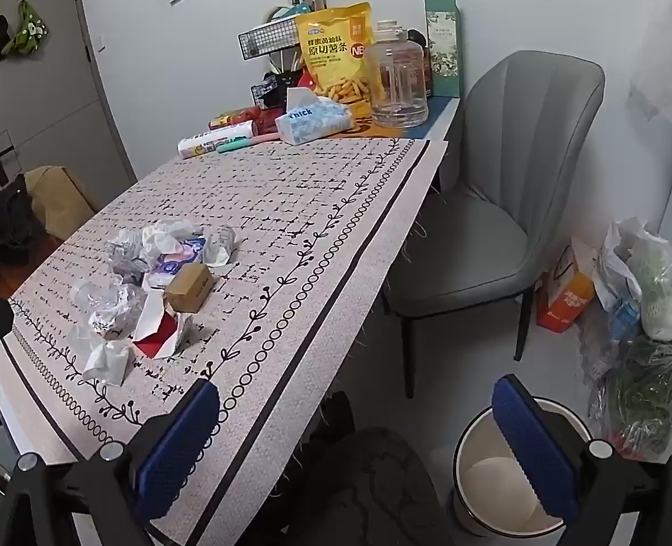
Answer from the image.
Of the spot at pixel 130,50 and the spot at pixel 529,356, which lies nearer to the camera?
The spot at pixel 529,356.
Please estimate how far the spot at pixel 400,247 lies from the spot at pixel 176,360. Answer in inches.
9.7 inches.
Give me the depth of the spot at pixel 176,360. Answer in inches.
11.0 inches.
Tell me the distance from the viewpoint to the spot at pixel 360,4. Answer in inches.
23.0 inches.
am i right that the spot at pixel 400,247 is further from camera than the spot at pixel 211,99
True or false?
False.
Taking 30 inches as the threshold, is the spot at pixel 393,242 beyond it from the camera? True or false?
False.
